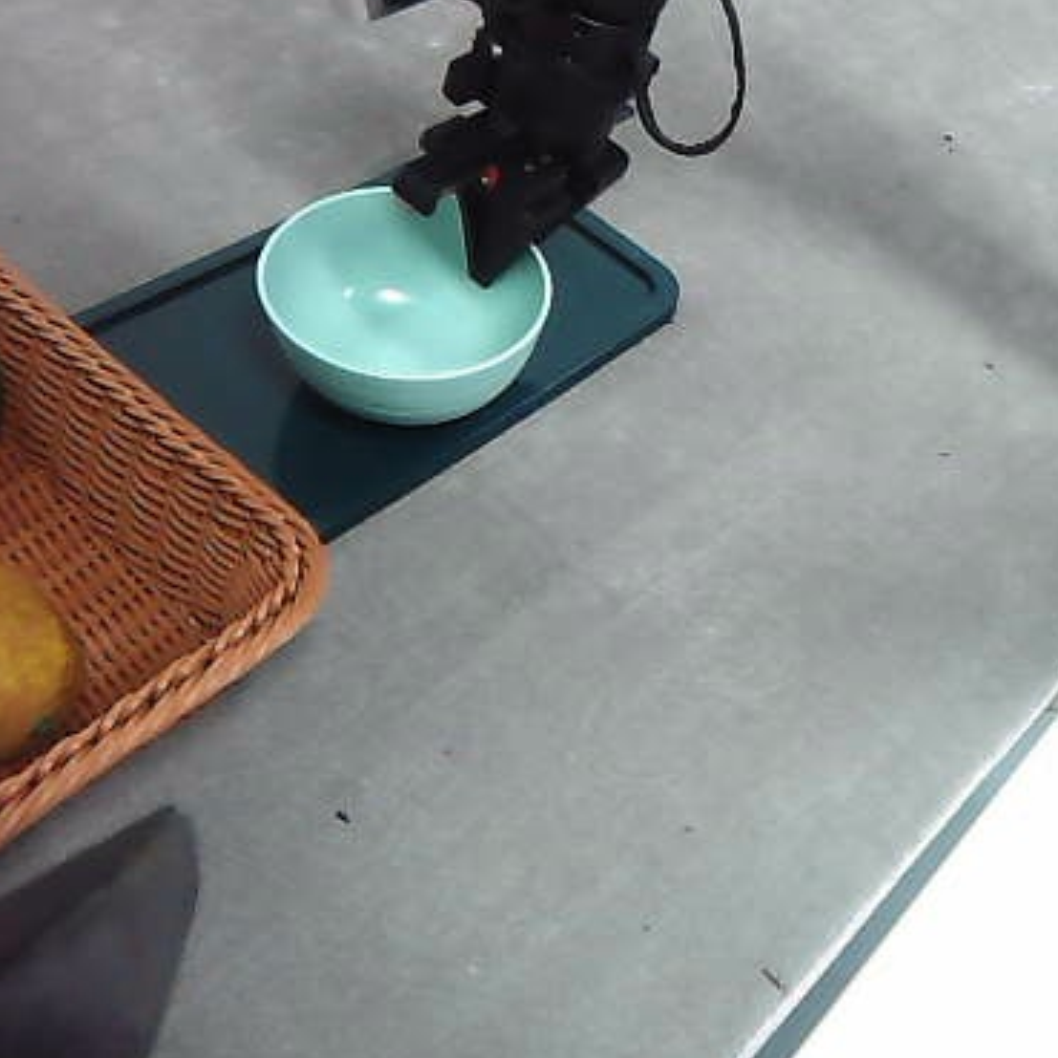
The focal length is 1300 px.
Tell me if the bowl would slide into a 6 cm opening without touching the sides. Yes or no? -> No.
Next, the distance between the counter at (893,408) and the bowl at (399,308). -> The bowl lies at a distance from the counter of about 23.8 cm.
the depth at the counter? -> From where the picture was taken, the counter is about 63.1 cm away.
